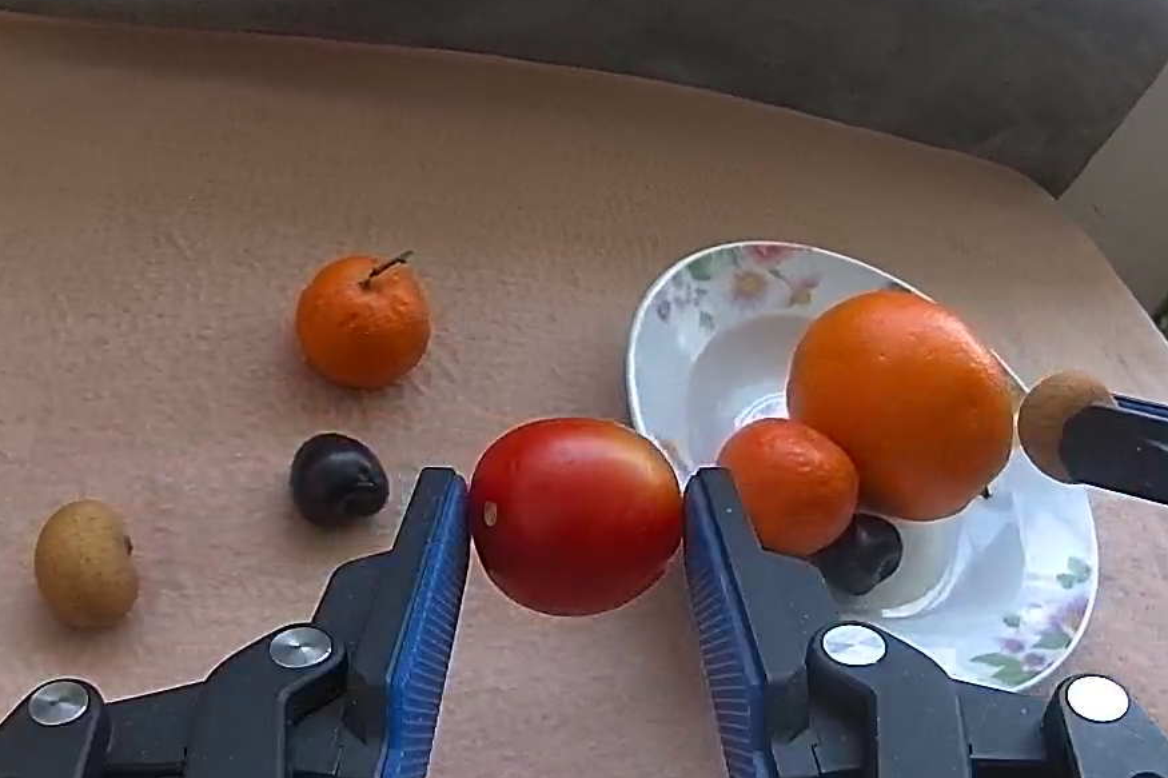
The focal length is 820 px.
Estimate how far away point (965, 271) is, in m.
0.40
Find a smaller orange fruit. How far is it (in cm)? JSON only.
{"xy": [796, 479], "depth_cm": 20.6}
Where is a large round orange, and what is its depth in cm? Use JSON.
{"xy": [893, 378], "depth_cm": 21.9}
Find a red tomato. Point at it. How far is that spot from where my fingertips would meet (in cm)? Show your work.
Where the fingertips would meet: pixel (576, 495), depth ≈ 13.1 cm
Red tomato: pixel (574, 503), depth ≈ 11.0 cm
Ahead = object depth - fingertip depth = 11.0 - 13.1 = -2.1 cm
Right of the fingertips ≈ 0.0 cm
Down from the fingertips ≈ -0.4 cm
Total distance = √(ahead² + right² + down²) = √((-2.1)² + 0.0² + (-0.4)²) = 2.1 cm
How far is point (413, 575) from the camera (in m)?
0.09
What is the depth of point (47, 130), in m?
0.24
